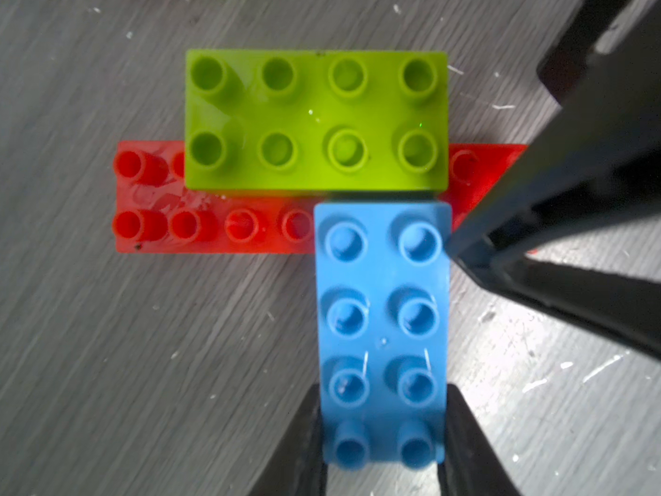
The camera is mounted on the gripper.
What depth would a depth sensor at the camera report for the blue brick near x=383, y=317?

Maybe 76 mm.

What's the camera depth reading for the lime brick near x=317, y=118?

Roughly 74 mm.

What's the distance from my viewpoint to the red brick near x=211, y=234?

Looks like 97 mm.

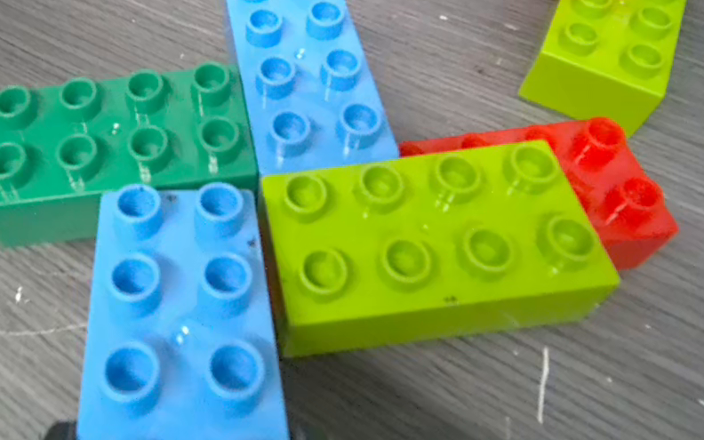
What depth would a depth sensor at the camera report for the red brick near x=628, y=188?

Maybe 154 mm.

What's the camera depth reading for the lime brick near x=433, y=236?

Roughly 121 mm.

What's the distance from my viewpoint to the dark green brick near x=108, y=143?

Looks like 125 mm.

